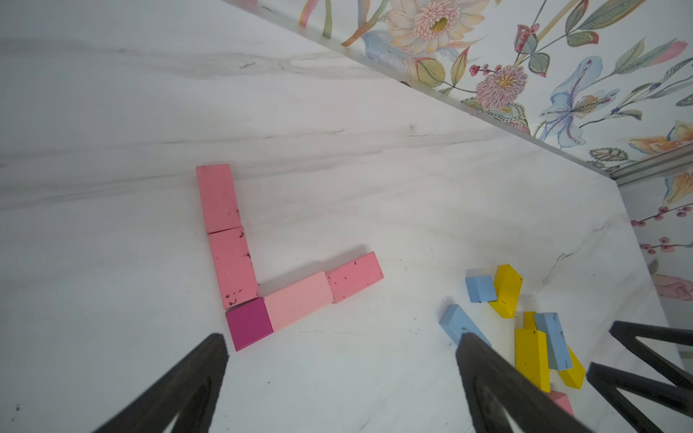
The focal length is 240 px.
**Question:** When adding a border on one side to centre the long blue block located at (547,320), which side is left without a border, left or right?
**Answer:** left

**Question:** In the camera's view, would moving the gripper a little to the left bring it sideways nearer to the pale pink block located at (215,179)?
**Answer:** yes

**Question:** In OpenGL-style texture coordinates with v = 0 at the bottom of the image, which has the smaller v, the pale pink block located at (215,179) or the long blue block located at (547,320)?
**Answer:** the long blue block

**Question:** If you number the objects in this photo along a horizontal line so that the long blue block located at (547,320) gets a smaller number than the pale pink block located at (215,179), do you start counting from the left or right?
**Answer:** right

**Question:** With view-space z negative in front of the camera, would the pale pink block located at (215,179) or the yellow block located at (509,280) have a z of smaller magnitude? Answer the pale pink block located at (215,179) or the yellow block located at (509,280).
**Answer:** the pale pink block

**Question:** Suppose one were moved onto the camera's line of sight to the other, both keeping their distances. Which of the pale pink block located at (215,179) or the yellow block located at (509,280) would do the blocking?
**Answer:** the pale pink block

